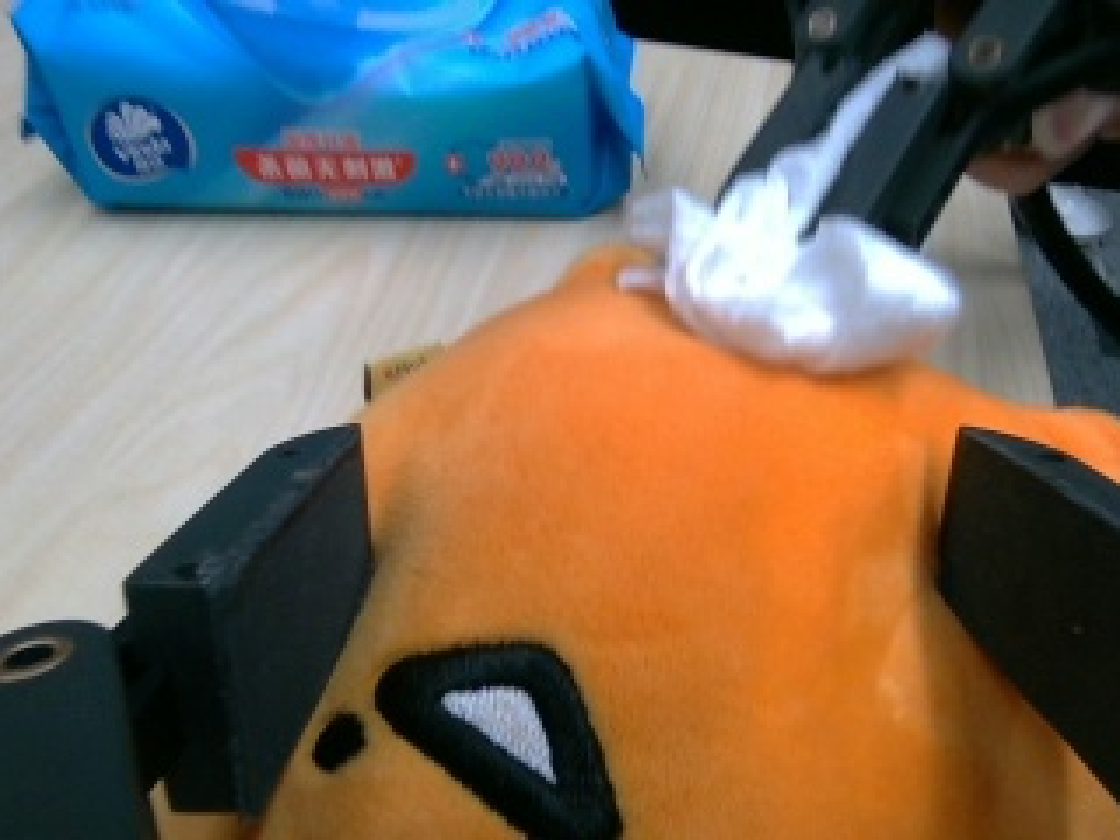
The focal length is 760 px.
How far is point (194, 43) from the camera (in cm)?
24.1
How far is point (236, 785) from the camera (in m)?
0.064
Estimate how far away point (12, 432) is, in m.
0.210
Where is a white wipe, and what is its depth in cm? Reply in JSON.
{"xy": [831, 302], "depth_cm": 10.6}
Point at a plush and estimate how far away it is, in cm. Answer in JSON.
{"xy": [663, 656], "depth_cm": 8.1}
